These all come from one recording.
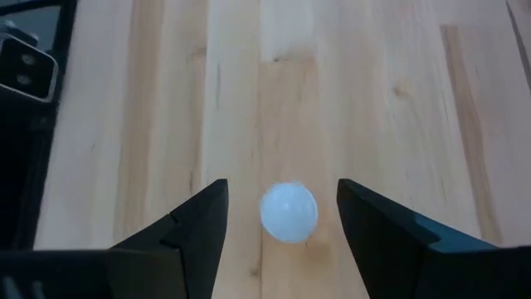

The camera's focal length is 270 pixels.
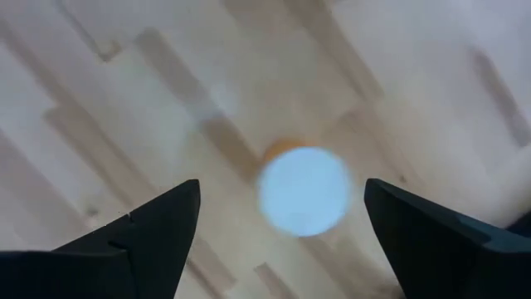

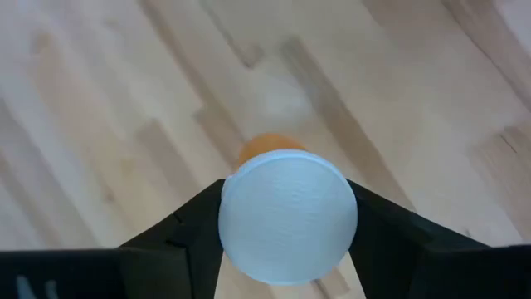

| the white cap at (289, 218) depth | 3.3 inches. |
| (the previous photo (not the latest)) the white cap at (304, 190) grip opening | 1.9 inches. |
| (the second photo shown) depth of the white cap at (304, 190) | 5.3 inches. |
